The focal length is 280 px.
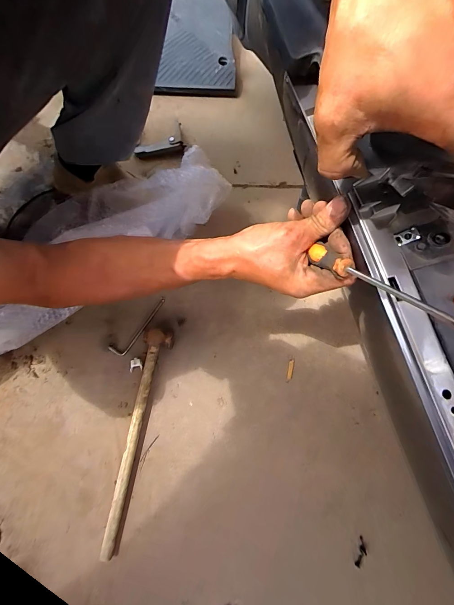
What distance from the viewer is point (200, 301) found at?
599 mm

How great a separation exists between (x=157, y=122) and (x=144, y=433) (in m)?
0.770

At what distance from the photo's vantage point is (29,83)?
389 mm

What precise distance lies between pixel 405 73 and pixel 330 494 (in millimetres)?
592

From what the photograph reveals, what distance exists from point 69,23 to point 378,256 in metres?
0.455

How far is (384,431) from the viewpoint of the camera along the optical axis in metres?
0.525

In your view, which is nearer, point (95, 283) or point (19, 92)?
point (95, 283)

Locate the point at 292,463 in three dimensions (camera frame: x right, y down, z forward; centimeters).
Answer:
(12.2, 29.8, 50.9)

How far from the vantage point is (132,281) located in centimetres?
32.1

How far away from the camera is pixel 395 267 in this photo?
0.243 metres

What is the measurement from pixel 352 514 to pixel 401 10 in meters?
0.637

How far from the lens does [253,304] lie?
1.958ft

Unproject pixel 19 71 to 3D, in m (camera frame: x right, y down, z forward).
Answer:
(-0.276, -0.308, 0.368)

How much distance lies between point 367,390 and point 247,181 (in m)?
0.540

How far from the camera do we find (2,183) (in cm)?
67.5

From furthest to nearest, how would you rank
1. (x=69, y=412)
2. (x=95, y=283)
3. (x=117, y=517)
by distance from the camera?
1. (x=69, y=412)
2. (x=117, y=517)
3. (x=95, y=283)

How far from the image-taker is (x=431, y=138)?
5.97 inches

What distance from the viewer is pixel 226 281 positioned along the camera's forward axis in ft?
1.981

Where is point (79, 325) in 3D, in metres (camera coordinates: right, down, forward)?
(-0.310, 0.048, 0.578)

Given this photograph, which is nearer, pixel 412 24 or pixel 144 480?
pixel 412 24

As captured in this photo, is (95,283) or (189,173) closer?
(95,283)

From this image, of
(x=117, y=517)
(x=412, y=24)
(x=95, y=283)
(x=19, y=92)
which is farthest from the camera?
(x=117, y=517)

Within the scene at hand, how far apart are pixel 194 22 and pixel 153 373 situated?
96.4 centimetres
